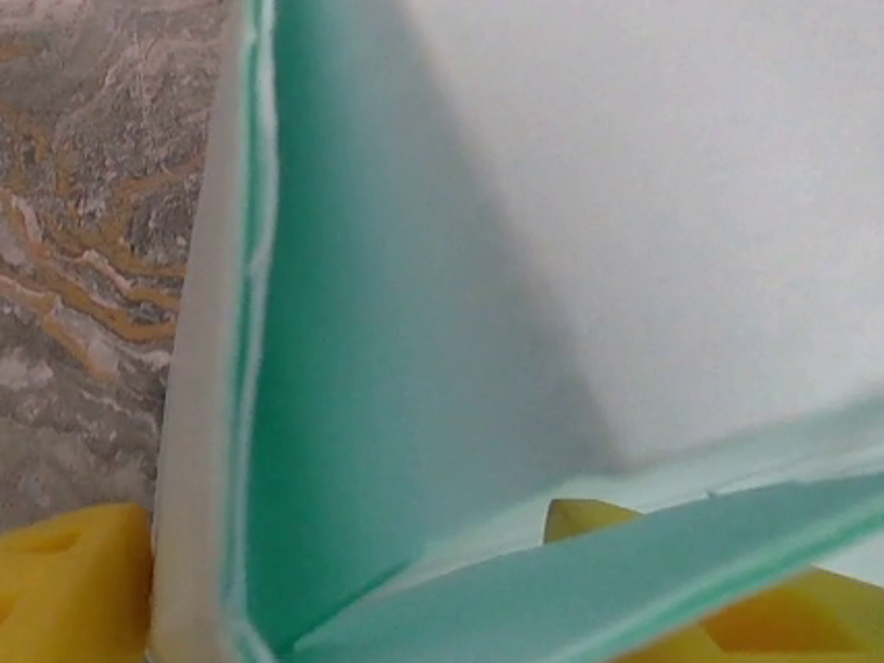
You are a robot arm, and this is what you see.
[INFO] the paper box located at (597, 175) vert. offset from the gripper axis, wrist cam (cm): up 1.0
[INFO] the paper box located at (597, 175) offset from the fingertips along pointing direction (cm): 9.5
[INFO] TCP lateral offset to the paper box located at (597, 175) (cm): right 5.4
